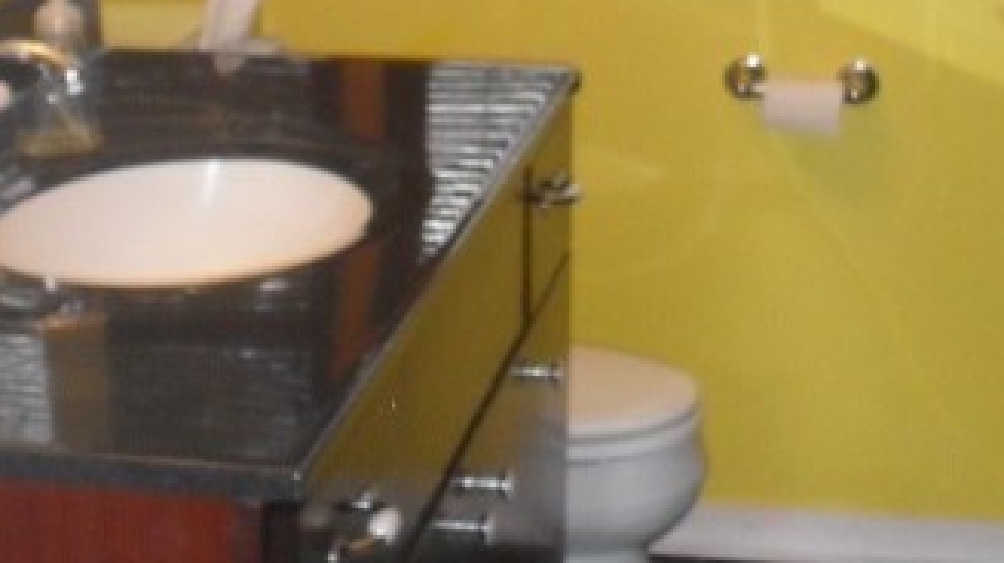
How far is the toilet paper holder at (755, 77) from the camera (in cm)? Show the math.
Edge pixels: (723, 76), (879, 83)
Real size ≈ 21.7 cm
Size in the image = sqrt((879 - 723)^2 + (83 - 76)^2) = 156 px
Focal length ≈ 2380 px
Distance = focal length * real size / size in the image = 2380 * 21.7 / 156 = 331.1 cm
